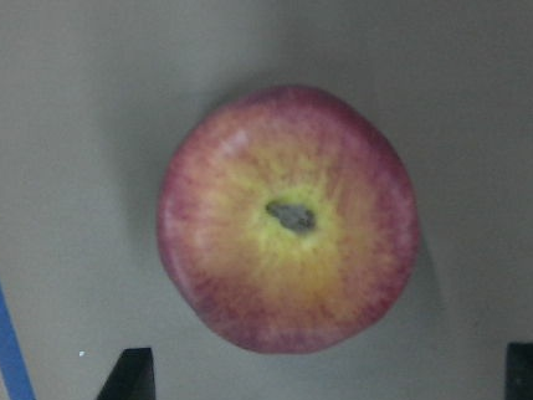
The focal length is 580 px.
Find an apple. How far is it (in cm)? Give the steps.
Location: (287, 229)
Endpoints: (227, 103), (344, 338)
Apparent size = √((344 − 227)² + (338 − 103)²) = 263 px
Actual size ≈ 6.7 cm
Distance from the camera = focal length × actual size / apparent size = 580 × 6.7 / 263 = 14.8 cm
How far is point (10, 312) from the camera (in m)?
0.21
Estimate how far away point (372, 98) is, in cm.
20.0
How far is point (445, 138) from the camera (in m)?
0.20
